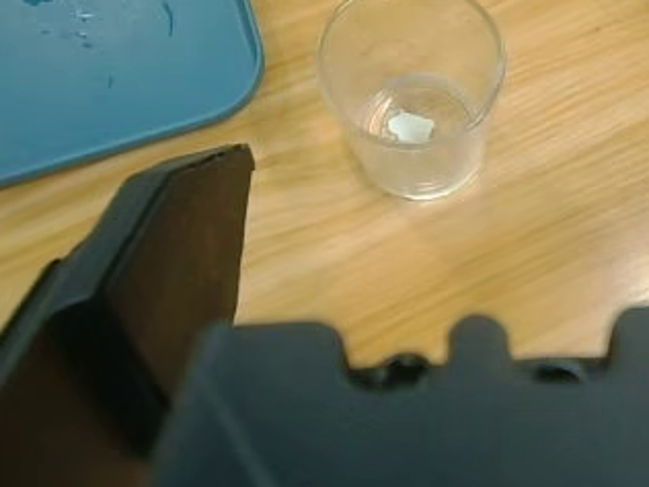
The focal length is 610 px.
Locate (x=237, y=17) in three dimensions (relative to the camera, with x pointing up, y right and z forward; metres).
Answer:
(0.120, -0.046, 0.332)

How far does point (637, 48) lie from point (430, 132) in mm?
122

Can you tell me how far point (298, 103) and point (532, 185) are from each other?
5.00 inches

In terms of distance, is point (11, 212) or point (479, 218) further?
point (11, 212)

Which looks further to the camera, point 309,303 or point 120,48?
point 120,48

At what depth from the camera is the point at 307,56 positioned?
0.324 meters

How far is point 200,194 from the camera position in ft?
0.354

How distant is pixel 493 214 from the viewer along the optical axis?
28.9cm

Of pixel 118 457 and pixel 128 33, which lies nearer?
pixel 118 457

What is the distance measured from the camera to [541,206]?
0.285 m

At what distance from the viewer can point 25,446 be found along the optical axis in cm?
7.6

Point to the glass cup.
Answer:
(411, 85)

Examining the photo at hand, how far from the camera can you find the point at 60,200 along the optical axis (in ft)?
1.081

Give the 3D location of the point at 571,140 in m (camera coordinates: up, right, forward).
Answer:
(0.051, 0.124, 0.289)

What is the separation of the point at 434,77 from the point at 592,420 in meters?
0.274

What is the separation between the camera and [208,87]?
327mm

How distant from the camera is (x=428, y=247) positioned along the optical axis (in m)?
0.292

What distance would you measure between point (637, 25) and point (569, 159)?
0.287 feet
